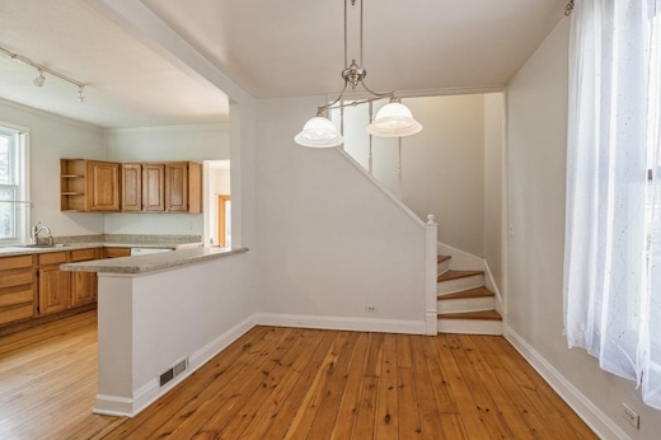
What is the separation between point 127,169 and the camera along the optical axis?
207 inches

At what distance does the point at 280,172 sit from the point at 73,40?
6.95 feet

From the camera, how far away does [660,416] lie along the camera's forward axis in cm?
140

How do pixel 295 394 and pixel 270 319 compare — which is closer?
pixel 295 394

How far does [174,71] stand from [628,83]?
12.0 ft

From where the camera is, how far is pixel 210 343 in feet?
9.82

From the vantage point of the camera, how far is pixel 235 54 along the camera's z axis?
2.87 metres

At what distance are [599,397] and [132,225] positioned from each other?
6.23m

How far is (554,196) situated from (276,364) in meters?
2.64

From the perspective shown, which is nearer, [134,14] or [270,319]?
[134,14]

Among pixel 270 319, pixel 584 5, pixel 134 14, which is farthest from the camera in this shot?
pixel 270 319

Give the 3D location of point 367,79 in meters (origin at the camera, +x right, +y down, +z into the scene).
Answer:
(0.40, -1.46, 3.40)

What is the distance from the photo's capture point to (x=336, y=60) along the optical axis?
292cm

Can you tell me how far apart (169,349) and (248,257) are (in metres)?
1.44

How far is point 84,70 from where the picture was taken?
339 cm

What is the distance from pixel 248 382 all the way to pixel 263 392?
217 millimetres

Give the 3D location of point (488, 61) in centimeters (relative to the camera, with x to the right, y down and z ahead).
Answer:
(145, -144, 293)

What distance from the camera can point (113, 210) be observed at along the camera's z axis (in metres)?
5.22

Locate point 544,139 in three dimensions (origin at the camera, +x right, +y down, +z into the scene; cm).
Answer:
(172, -64, 254)

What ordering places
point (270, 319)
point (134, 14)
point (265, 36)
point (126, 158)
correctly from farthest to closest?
point (126, 158) > point (270, 319) > point (265, 36) > point (134, 14)

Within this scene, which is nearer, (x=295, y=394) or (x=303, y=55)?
(x=295, y=394)

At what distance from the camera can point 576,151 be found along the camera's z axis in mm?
1898

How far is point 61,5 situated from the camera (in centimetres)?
237
